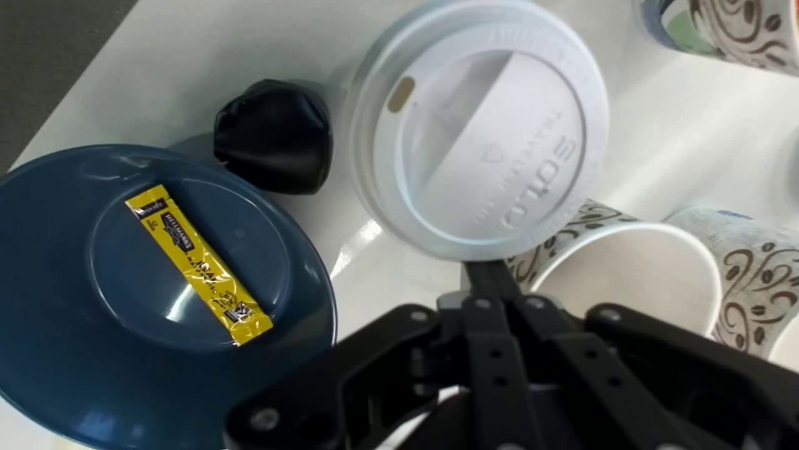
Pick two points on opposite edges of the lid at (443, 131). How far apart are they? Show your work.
Physical size ≈ 8.2 cm
Edge pixels: (348, 137), (607, 122)
Size in the image = √((607 - 348)² + (137 - 122)²) = 259 px
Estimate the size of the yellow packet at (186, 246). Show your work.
Physical size ≈ 10.6 cm
Edge pixels: (143, 192), (257, 335)
Size in the image = √((257 - 143)² + (335 - 192)²) = 183 px
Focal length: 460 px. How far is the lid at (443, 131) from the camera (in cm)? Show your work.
Distance from the camera = focal length × physical size / size in the image = 460 × 8.2 / 259 = 14.6 cm
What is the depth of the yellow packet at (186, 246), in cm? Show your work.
Distance from the camera = focal length × physical size / size in the image = 460 × 10.6 / 183 = 26.6 cm
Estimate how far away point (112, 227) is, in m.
0.258
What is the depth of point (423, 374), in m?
0.122
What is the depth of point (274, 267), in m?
0.277
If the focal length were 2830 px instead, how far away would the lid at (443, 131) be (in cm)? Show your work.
Distance from the camera = focal length × physical size / size in the image = 2830 × 8.2 / 259 = 89.6 cm
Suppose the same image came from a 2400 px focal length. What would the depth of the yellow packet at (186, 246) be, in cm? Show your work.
Distance from the camera = focal length × physical size / size in the image = 2400 × 10.6 / 183 = 139.0 cm
